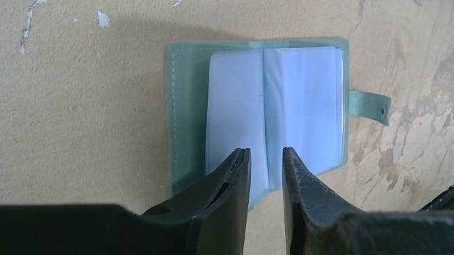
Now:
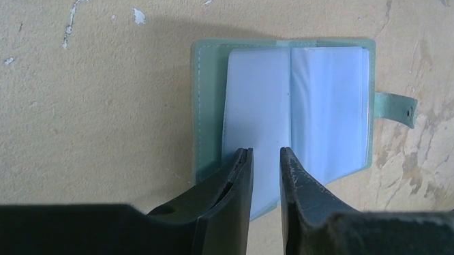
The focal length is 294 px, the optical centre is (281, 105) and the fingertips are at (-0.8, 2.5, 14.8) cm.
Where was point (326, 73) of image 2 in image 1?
[300, 74]
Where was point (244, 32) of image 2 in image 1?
[215, 34]
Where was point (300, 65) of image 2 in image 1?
[273, 66]
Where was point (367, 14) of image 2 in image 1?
[340, 14]
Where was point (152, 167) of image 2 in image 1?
[122, 173]
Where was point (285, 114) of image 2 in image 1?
[258, 115]
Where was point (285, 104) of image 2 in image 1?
[259, 105]
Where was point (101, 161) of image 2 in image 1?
[67, 169]
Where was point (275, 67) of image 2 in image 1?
[249, 69]
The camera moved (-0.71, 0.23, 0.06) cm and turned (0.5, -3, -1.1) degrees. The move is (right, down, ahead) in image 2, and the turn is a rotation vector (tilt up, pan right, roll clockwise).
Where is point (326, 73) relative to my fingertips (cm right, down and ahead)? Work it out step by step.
Match in image 1: (300, 74)
Lens distortion: small, but the point shifts too little to triangulate reliably
Depth ~ 19.4 cm
Right of the camera = (x - centre x) * depth / focal length = (326 - 281) * 19.4 / 294 = 3.0 cm
Down from the camera = (y - centre y) * depth / focal length = (73 - 105) * 19.4 / 294 = -2.1 cm
Offset = (right, down, depth) - fingertips = (3.0, -2.1, 19.4) - (-0.8, 2.5, 14.8) = (3.8, -4.6, 4.6) cm
Is that point where the fingertips would close? no
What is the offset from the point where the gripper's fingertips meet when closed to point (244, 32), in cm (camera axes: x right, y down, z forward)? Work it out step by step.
Match in image 1: (215, 34)
Lens distortion: small
Without the rotation = (215, 34) rotated by (-0.5, 3, 1.1) degrees = (232, 36)
Disparity in x = 232 - 244 = -12 px
Pixels from centre = 232 - 281 = -49 px
Depth = (focal length * move right - pixels from centre * move ahead) / disparity = (294 * (-0.71) - (-49) * 0.06) / (-12) = (-208.74 - (-2.94)) / (-12) = -205.8 / (-12) = 17.2 cm
Right of the camera = (x - centre x) * depth / focal length = (244 - 281) * 17.2 / 294 = -2.2 cm
Down from the camera = (y - centre y) * depth / focal length = (32 - 105) * 17.2 / 294 = -4.3 cm
Offset = (right, down, depth) - fingertips = (-2.2, -4.3, 17.2) - (-0.8, 2.5, 14.8) = (-1.4, -6.8, 2.4) cm
Is that point where the fingertips would close? no
